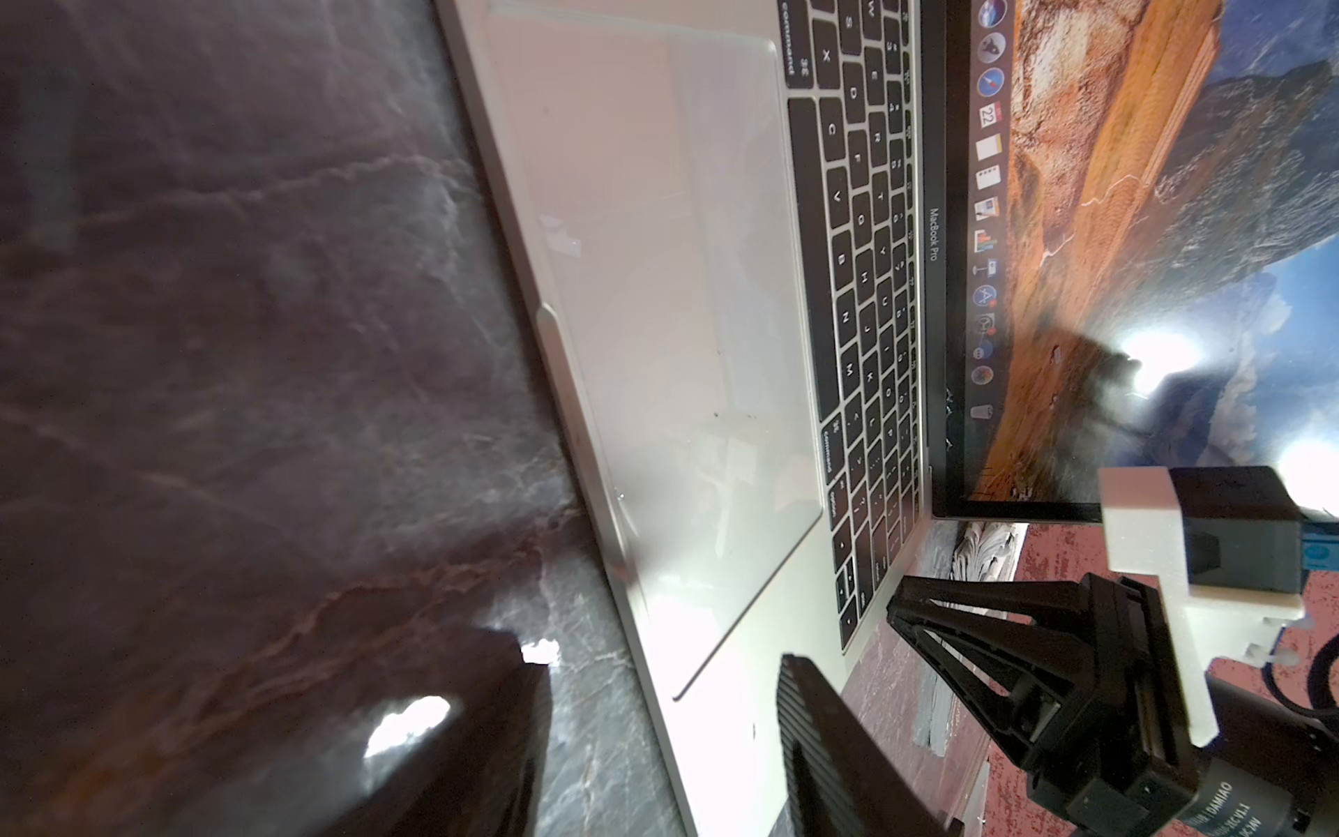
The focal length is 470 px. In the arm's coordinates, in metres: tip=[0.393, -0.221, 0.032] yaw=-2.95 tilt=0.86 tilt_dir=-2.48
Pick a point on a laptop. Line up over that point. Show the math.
Laptop: at (886, 289)
Where the gripper would land: (600, 639)
Error right in the picture ≈ 0.141 m
Error up in the picture ≈ 0.087 m
Picture right, in the arm's axes = (cos(yaw), sin(yaw)) = (cos(-2.95), sin(-2.95)) = (-0.982, -0.190)
Picture up, in the arm's axes = (-sin(yaw), cos(yaw)) = (0.190, -0.982)
Move = error right × picture right + error up × picture up = 0.141 × (-0.982, -0.190) + 0.087 × (0.190, -0.982) = (-0.122, -0.112) m
New position = tip + move = (0.393, -0.221) + (-0.122, -0.112) = (0.271, -0.333) m
Distance to move = √((-0.122)² + (-0.112)²) = 0.166 m
Lined up before the move (within 0.02 m)? 0.166 ≥ 0.02, so no
